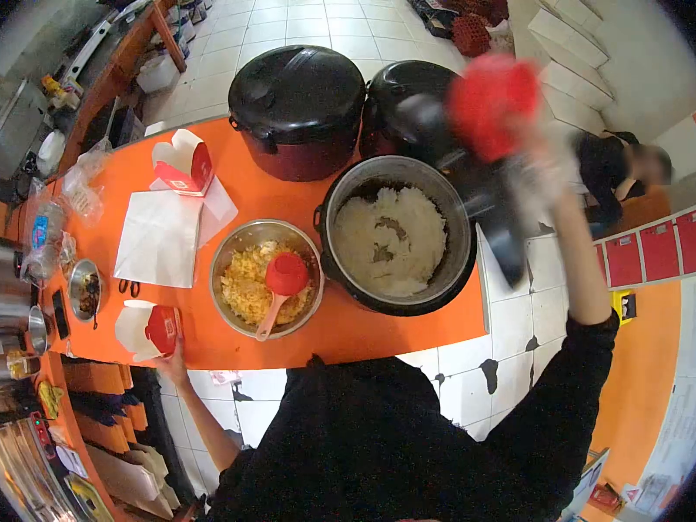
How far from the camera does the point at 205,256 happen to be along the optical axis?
55.5 cm

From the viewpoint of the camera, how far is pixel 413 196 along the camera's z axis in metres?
0.515

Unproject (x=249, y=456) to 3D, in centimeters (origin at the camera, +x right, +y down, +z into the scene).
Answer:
(-12.0, 24.5, 25.2)

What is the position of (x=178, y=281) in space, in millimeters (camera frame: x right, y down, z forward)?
(-396, 50, 535)

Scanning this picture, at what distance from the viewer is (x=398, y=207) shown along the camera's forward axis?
51.8 cm

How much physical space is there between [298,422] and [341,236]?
31.6 cm

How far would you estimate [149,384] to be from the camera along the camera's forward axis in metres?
1.119

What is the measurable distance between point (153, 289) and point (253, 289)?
0.913 ft

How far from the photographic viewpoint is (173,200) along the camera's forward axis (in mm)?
560

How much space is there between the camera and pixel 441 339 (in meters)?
0.594

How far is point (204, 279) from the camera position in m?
0.548

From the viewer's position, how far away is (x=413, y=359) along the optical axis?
4.650 ft

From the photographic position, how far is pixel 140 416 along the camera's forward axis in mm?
936

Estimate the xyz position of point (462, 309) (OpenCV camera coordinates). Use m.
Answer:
(0.273, 0.115, 0.593)

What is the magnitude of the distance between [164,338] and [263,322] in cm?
21.4
